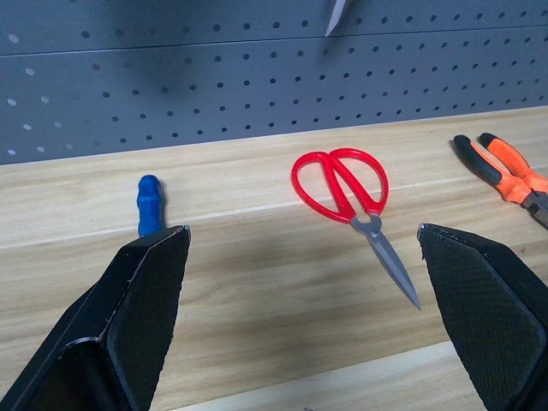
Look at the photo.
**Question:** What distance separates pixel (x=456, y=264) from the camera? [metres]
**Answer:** Looks like 0.084m.

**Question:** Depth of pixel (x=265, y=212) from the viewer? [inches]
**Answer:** Close to 11.5in.

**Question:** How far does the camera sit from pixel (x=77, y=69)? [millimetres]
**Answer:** 266mm from the camera.

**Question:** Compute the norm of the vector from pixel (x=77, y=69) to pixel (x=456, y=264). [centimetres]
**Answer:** It's about 29.8cm.

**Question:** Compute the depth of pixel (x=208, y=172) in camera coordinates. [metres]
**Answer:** I'd say 0.323m.

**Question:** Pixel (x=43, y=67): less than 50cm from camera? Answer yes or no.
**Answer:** yes

